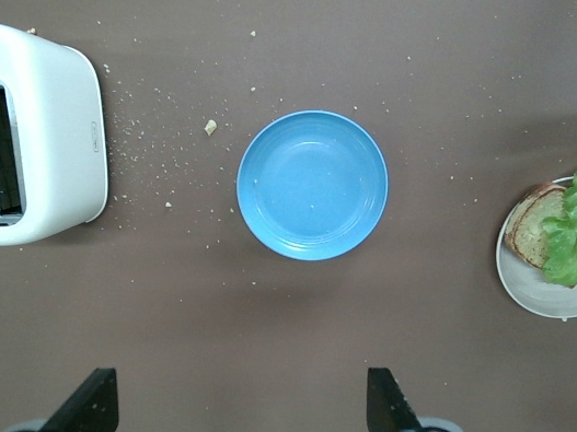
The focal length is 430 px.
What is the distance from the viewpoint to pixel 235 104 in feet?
1.84

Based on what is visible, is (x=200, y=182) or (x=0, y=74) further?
(x=200, y=182)

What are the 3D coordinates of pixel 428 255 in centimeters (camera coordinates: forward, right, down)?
(60.5, 19.6, 5.6)

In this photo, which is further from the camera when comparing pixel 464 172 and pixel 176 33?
pixel 464 172

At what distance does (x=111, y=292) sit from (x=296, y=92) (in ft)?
1.27

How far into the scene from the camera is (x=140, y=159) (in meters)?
0.57

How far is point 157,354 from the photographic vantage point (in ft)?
2.05

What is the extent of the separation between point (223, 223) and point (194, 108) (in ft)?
0.53

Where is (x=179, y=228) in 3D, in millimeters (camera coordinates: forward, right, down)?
(590, -154, 17)

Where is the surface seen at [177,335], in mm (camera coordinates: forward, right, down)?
(620, -164, 177)

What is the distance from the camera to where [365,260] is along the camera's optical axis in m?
0.60

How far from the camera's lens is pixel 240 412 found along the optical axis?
646 mm

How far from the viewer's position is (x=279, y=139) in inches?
21.97

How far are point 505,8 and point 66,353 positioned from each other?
2.544 feet

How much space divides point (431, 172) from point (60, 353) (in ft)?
1.98

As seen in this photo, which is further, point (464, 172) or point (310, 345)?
point (310, 345)

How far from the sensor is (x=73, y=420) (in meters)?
0.11

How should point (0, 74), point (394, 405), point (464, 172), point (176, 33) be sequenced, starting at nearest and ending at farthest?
point (394, 405)
point (0, 74)
point (176, 33)
point (464, 172)

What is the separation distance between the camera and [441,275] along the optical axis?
0.61 m

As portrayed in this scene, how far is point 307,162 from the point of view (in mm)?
570

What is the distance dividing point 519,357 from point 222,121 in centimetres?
54.8

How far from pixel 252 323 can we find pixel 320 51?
0.39 metres

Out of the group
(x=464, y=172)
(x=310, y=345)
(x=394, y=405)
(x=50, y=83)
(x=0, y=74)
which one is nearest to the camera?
(x=394, y=405)
